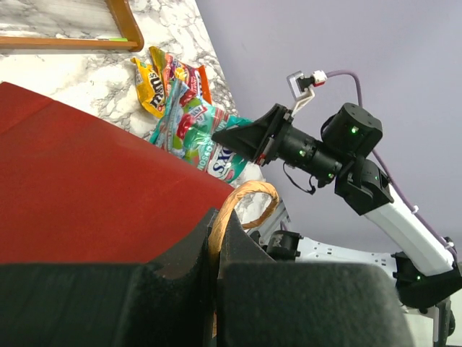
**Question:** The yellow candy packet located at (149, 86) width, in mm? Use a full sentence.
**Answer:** For the yellow candy packet located at (149, 86), the width is 51 mm.

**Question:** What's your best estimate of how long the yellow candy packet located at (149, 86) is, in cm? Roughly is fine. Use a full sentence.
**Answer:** The estimate for the length of the yellow candy packet located at (149, 86) is 11 cm.

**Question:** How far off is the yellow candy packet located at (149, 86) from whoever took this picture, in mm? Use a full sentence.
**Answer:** The distance from the camera to the yellow candy packet located at (149, 86) is 542 mm.

